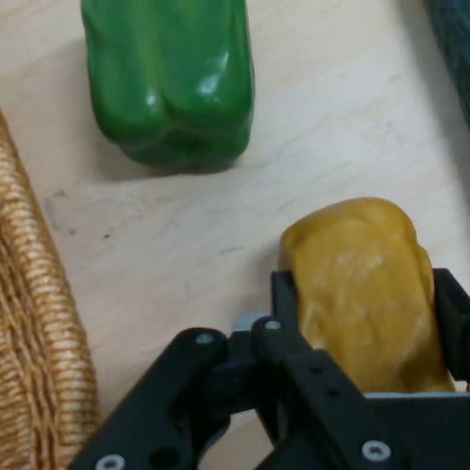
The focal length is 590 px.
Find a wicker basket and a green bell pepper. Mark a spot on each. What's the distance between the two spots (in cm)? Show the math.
Wicker basket: pixel (23, 386), depth ~ 22.8 cm
Green bell pepper: pixel (171, 66), depth ~ 21.1 cm
Offset in the image plane ~ 13.2 cm
Depth offset = 22.8 - 21.1 = 1.7 cm
Distance = sqrt(offset in the image plane**2 + depth offset**2) = sqrt(13.2**2 + 1.7**2) = 13.3 cm
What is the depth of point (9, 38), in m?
0.287
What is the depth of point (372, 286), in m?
0.182
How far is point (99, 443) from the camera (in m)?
0.103
